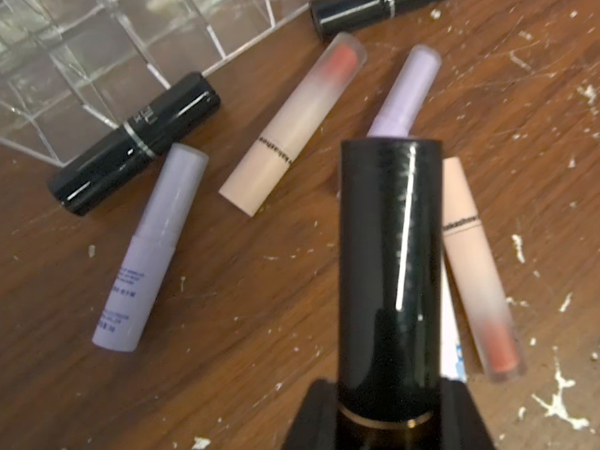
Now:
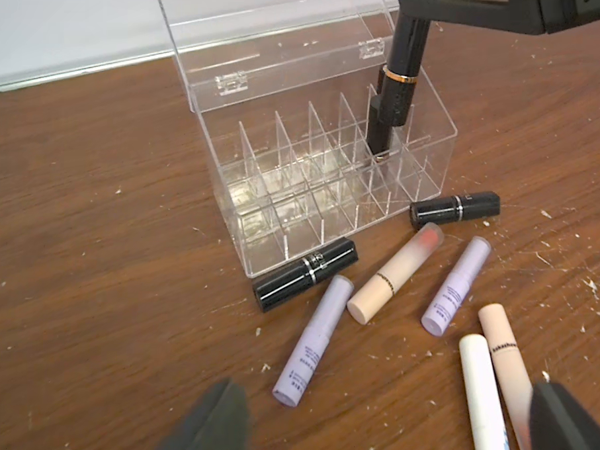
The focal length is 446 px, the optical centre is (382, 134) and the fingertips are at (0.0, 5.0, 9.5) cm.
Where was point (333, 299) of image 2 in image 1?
[170, 188]
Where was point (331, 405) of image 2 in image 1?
[216, 337]
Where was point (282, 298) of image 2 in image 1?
[97, 196]
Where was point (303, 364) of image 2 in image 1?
[128, 297]
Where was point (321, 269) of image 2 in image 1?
[158, 137]
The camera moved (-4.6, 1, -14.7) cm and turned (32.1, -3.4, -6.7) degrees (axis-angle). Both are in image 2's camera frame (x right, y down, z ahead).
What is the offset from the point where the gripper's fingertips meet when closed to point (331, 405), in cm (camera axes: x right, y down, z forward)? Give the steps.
In image 1: (216, 337)
Lens distortion: small
Without the rotation = (216, 337) rotated by (-32.1, 3.4, 6.7) degrees = (101, 749)
Disparity in y = 749 - 405 = 344 px
Pixels from centre = 749 - 134 = 615 px
Depth = (focal length * move down - pixels from centre * move ahead) / disparity = (446 * 1 - 615 * (-14.7)) / 344 = (446 - (-9040.5)) / 344 = 9486.5 / 344 = 27.6 cm
Right of the camera: about -3.2 cm
Down from the camera: about 15.5 cm
Offset = (right, down, depth) - fingertips = (-3.2, 15.5, 27.6) - (0.0, 5.0, 9.5) = (-3.2, 10.5, 18.1) cm
Is that point where the fingertips would close? no
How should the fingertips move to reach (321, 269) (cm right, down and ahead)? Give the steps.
In image 1: (158, 137)
Lens distortion: small
Without the rotation = (158, 137) rotated by (-32.1, 3.4, 6.7) degrees = (143, 381)
Disparity in x = 143 - 321 = -178 px
Pixels from centre = 143 - 382 = -239 px
Depth = (focal length * move right - pixels from centre * move ahead) / disparity = (446 * (-4.6) - (-239) * (-14.7)) / (-178) = (-2051.6 - 3513.3) / (-178) = -5564.9 / (-178) = 31.3 cm
Right of the camera: about -4.3 cm
Down from the camera: about 8.7 cm
Offset = (right, down, depth) - fingertips = (-4.3, 8.7, 31.3) - (0.0, 5.0, 9.5) = (-4.3, 3.7, 21.8) cm
Is that point where the fingertips would close? no
